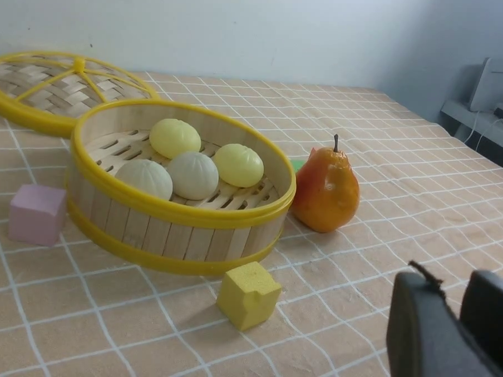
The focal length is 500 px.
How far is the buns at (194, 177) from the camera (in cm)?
49.0
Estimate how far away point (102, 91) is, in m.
0.625
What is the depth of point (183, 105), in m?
0.583
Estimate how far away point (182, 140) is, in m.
0.531
